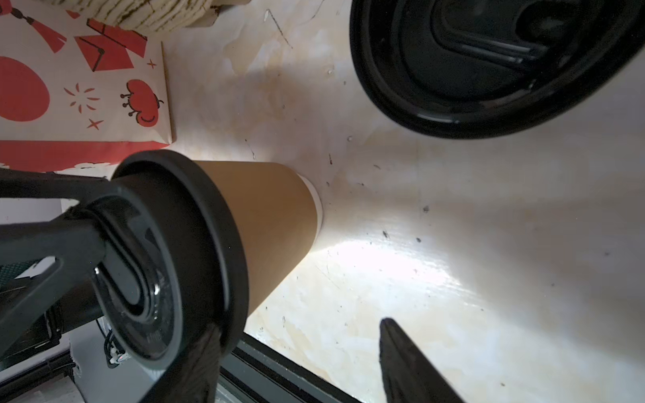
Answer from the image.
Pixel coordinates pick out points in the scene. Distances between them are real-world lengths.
- straight-line distance the spot at (611, 210) to the spot at (32, 380): 95.2 cm.
- camera range to the spot at (99, 290): 11.4 cm.
- the spot at (446, 100)-to-spot at (32, 380) depth gap: 44.7 cm.
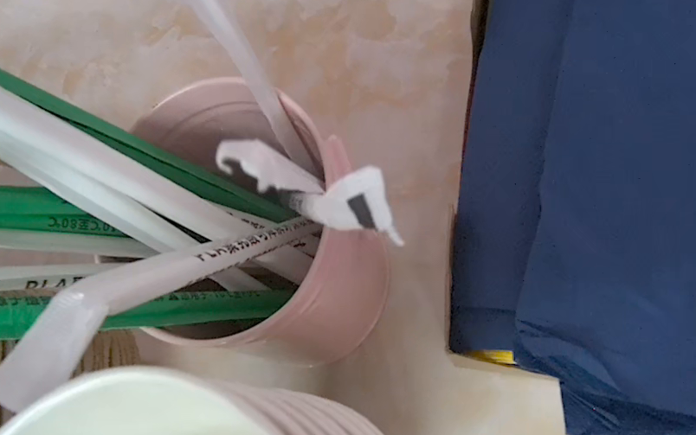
- straight-line distance the spot at (650, 384) to the spot at (531, 298): 4.7 cm.
- camera range to the spot at (306, 291): 19.4 cm.
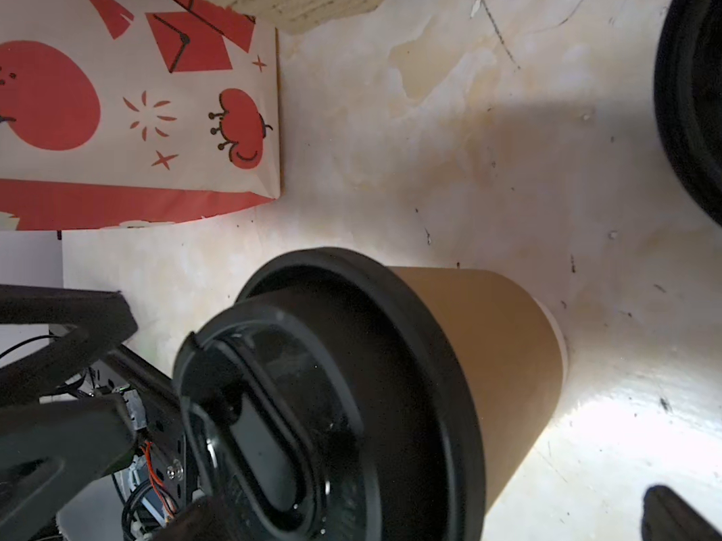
- straight-line distance the spot at (286, 154) to the spot at (692, 487): 24.5 cm.
- camera range to the spot at (692, 487): 13.3 cm.
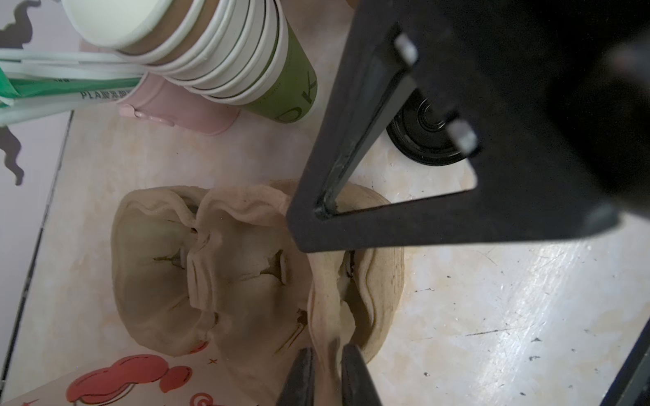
- straight-line distance the spot at (60, 331) to the spot at (266, 100): 49.0 cm.
- camera range to the spot at (438, 215): 6.4 cm.
